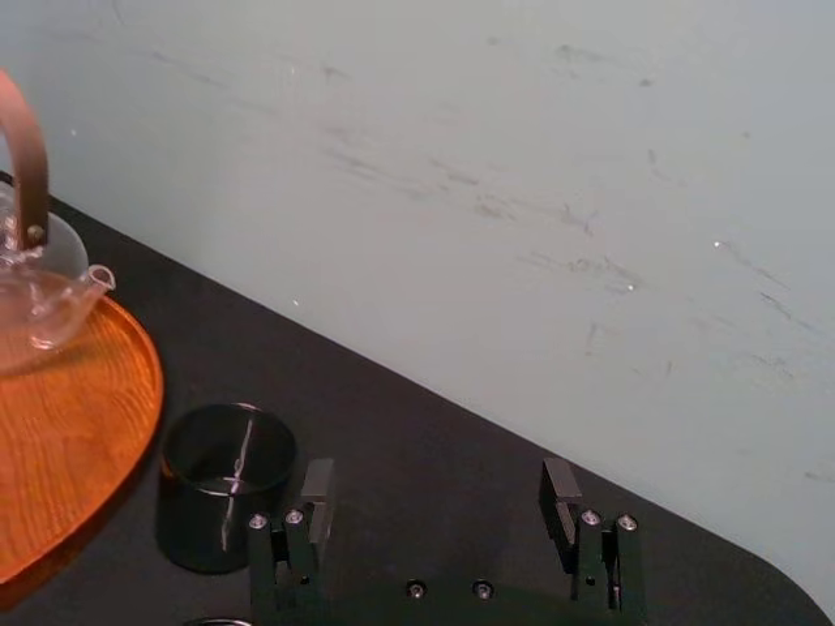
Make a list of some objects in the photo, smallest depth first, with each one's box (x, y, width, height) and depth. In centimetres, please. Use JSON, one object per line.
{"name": "black cup", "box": [157, 404, 139, 170], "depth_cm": 29.9}
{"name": "round wooden tray", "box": [0, 297, 163, 312], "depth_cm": 30.4}
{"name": "glass teapot", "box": [0, 69, 115, 305], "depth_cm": 30.6}

